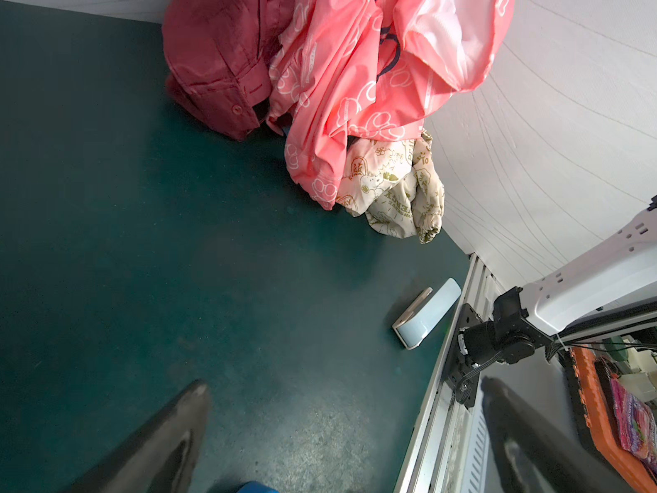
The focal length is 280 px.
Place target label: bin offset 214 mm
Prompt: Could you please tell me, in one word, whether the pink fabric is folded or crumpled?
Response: Crumpled

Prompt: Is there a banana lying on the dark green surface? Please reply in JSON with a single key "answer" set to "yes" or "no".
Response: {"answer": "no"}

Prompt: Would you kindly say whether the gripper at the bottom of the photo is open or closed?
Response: The gripper is open.

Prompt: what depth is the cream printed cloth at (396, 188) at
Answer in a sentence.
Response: The range from the camera to the cream printed cloth at (396, 188) is 43.5 centimetres.

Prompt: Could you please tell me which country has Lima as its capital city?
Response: Lima is the capital city of Peru.

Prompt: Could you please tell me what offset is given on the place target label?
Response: The offset given on the label is 214 mm.

